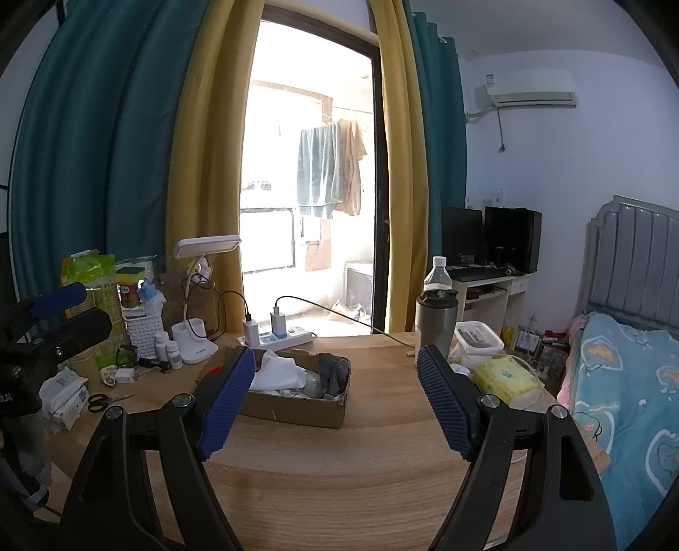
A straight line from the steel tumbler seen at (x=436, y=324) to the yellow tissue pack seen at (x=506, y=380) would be 0.18 m long.
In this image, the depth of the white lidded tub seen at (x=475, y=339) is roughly 0.58 m.
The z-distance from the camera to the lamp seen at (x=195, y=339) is 0.57 m.
